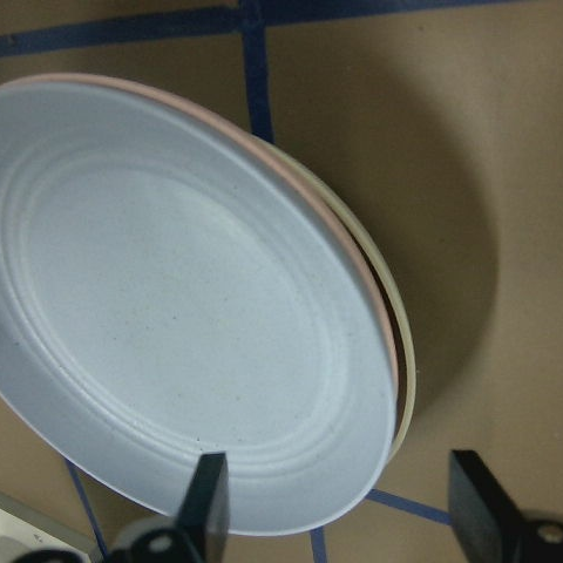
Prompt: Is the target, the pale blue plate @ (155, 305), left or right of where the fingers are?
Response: left

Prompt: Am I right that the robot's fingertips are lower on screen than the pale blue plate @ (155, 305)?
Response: Yes

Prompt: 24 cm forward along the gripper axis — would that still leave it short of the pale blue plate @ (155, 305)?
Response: No

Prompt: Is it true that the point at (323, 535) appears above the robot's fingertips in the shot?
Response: No

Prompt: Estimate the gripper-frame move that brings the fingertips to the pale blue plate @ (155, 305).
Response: Left: 8.1 cm / up: 3.4 cm / forward: 11.0 cm

